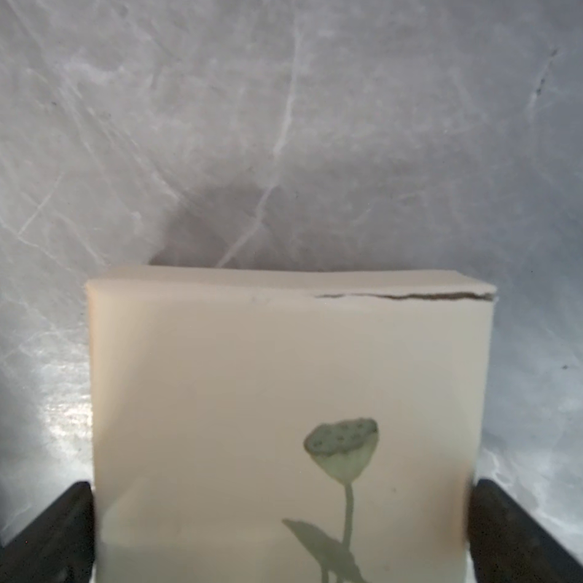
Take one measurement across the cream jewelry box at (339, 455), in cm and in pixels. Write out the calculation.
Actual span ≈ 7.7 cm
Opposite edges: (93, 455), (477, 455)
Span in pixels = 477 - 93 = 384 px
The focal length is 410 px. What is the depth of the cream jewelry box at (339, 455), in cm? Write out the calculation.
Depth = focal length · actual span / span in pixels = 410 · 7.7 / 384 = 8.2 cm
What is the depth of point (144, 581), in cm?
8.5
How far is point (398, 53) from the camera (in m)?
0.116
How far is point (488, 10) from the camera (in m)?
0.115
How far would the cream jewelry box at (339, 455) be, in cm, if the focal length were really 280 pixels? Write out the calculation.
Depth = focal length · actual span / span in pixels = 280 · 7.7 / 384 = 5.6 cm
